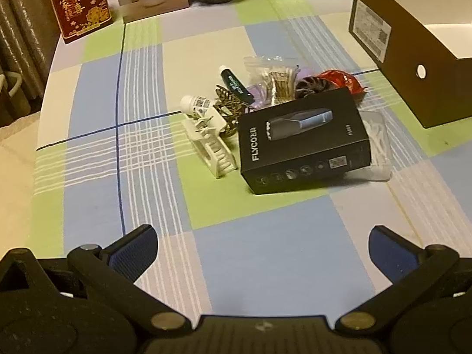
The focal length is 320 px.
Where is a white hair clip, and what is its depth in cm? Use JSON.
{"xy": [214, 145], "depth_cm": 33.8}
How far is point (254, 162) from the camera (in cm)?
29.9
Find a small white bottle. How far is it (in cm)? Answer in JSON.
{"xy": [195, 105], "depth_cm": 37.9}
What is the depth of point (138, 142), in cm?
36.8
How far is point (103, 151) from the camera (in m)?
0.358
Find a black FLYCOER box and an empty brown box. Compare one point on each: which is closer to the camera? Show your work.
Black FLYCOER box: pixel (305, 145), depth: about 29.3 cm
Empty brown box: pixel (457, 86), depth: about 33.0 cm
Compare the depths: 29.3 < 33.0
Closer: black FLYCOER box
